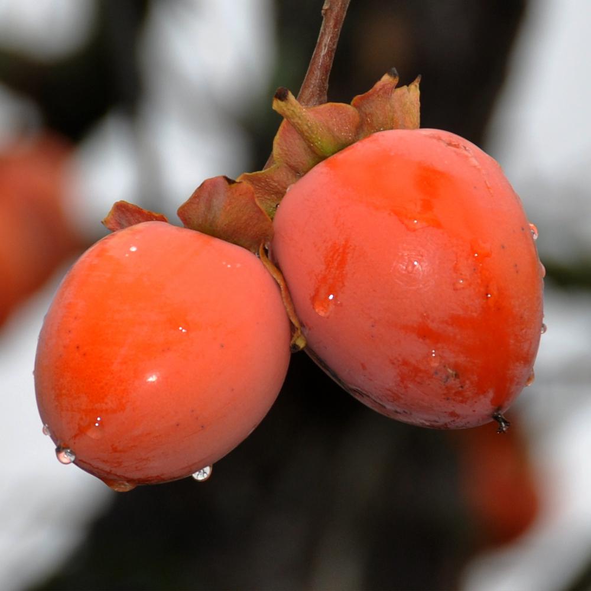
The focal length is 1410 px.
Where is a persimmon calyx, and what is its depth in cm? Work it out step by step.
Location: (295, 158)
Edge pixels: (194, 229), (419, 78)
Apparent size = sqrt((419 - 194)^2 + (229 - 78)^2) = 271 px
Actual size ≈ 6.1 cm
Depth = focal length * actual size / apparent size = 1410 * 6.1 / 271 = 31.7 cm
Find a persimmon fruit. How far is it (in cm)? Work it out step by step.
Location: (413, 278)
Edge pixels: (350, 148), (487, 422)
Apparent size = sqrt((487 - 350)^2 + (422 - 148)^2) = 306 px
Actual size ≈ 6.4 cm
Depth = focal length * actual size / apparent size = 1410 * 6.4 / 306 = 29.5 cm
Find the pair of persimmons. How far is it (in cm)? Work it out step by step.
Location: (354, 290)
Edge pixels: (38, 393), (535, 237)
Apparent size = sqrt((535 - 38)^2 + (393 - 237)^2) = 521 px
Actual size ≈ 10.7 cm
Depth = focal length * actual size / apparent size = 1410 * 10.7 / 521 = 29.0 cm
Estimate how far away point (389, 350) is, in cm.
29.0
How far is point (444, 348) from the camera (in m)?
0.288
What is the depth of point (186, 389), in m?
0.284
